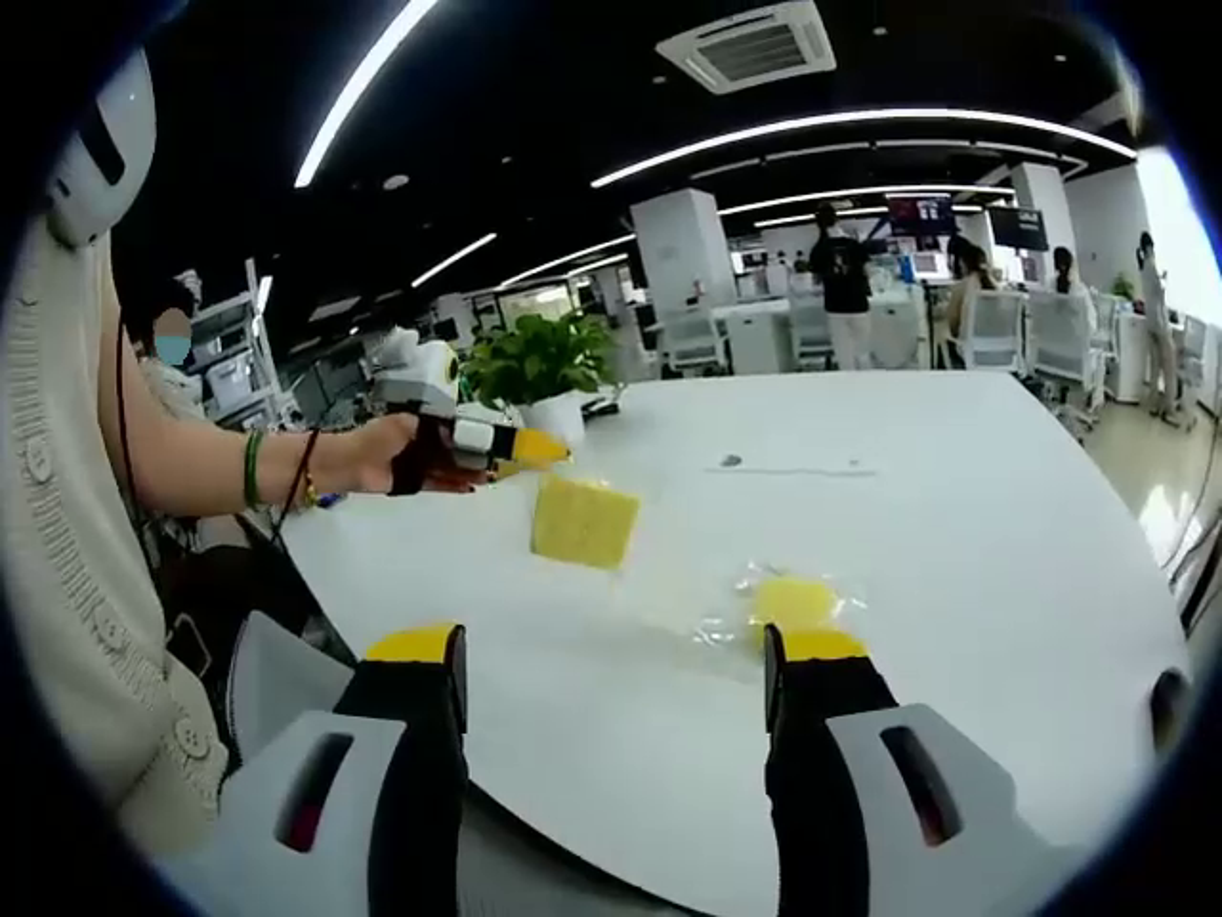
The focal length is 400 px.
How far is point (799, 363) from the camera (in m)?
3.106
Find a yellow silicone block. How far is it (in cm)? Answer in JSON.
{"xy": [583, 520], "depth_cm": 34.1}
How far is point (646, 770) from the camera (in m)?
0.230
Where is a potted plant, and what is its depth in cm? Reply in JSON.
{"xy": [531, 367], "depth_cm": 81.2}
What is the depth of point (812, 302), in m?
2.784
